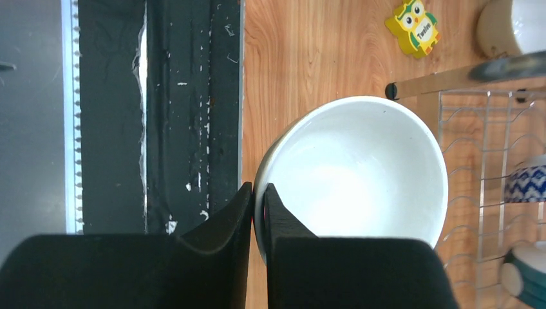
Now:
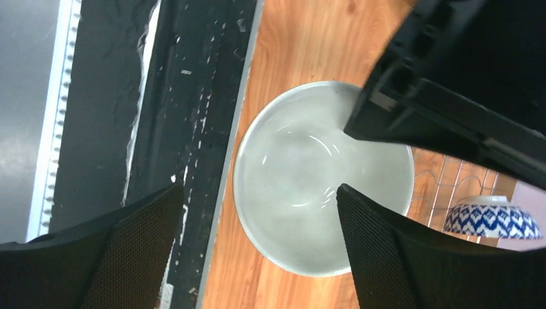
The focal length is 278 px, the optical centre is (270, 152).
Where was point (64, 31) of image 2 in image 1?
[69, 69]
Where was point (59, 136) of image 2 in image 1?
[79, 162]
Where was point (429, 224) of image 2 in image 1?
[487, 200]
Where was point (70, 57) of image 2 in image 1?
[77, 90]
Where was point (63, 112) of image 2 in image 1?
[79, 140]
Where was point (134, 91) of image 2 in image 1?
[137, 109]
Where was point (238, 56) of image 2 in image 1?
[232, 59]
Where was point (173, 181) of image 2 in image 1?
[189, 189]
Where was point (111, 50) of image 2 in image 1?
[110, 77]
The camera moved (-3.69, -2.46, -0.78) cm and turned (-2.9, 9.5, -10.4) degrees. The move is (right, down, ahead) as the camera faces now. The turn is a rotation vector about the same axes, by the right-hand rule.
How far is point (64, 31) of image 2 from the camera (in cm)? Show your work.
Match in image 1: (69, 69)
Lens distortion: small
Corrected for the turn = (69, 69) rotated by (2.9, -9.5, 10.4) degrees = (7, -6)
Disparity in x = 7 − 64 = -57 px
Pixels from centre = 7 − 270 = -263 px
Depth = (focal length × move right − pixels from centre × move ahead) ÷ disparity = (278 × (-3.69) − (-263) × (-0.78)) ÷ (-57) = (-1025.82 − 205.14) ÷ (-57) = -1230.96 ÷ (-57) = 21.6 cm
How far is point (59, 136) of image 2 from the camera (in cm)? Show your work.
Match in image 1: (79, 162)
Lens distortion: small
Corrected for the turn = (79, 162) rotated by (2.9, -9.5, 10.4) degrees = (4, 104)
Disparity in x = 4 − 59 = -55 px
Pixels from centre = 4 − 270 = -266 px
Depth = (focal length × move right − pixels from centre × move ahead) ÷ disparity = (278 × (-3.69) − (-266) × (-0.78)) ÷ (-55) = (-1025.82 − 207.48) ÷ (-55) = -1233.3 ÷ (-55) = 22.4 cm
